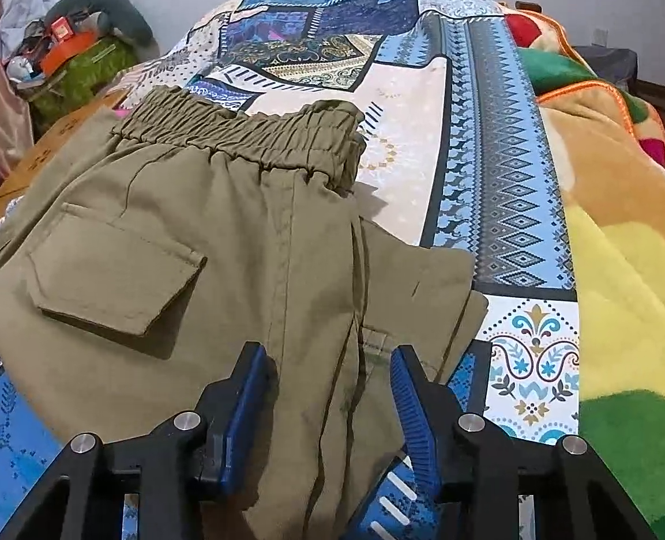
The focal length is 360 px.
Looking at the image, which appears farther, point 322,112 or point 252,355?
point 322,112

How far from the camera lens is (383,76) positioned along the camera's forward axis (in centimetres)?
32.2

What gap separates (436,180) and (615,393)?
0.574 ft

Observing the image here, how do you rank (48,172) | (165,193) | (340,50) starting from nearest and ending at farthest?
(165,193), (48,172), (340,50)

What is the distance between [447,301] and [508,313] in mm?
32

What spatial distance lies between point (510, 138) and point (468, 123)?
44mm

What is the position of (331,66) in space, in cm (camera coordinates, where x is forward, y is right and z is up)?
(33.2, 0.0, 21.5)

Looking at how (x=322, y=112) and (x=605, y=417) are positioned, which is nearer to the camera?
(x=605, y=417)

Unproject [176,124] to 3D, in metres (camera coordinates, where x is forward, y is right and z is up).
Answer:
(0.191, -0.096, 0.090)

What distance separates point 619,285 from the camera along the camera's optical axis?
0.15 m

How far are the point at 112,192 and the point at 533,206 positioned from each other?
240 mm

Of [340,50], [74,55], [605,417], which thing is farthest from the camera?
[74,55]

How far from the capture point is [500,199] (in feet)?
0.66

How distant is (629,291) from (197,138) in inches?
10.22

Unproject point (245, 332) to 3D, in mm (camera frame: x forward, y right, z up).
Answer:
(134, -34, -24)

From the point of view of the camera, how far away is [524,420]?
117 mm

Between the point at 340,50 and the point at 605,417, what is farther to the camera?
the point at 340,50

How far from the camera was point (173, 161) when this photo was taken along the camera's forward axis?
16.8 cm

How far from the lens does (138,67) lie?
0.91 meters

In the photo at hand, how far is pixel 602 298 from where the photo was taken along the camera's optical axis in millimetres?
144

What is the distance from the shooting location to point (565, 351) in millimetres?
130

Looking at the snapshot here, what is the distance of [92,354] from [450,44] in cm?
42.4

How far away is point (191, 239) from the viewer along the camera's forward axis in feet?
0.48
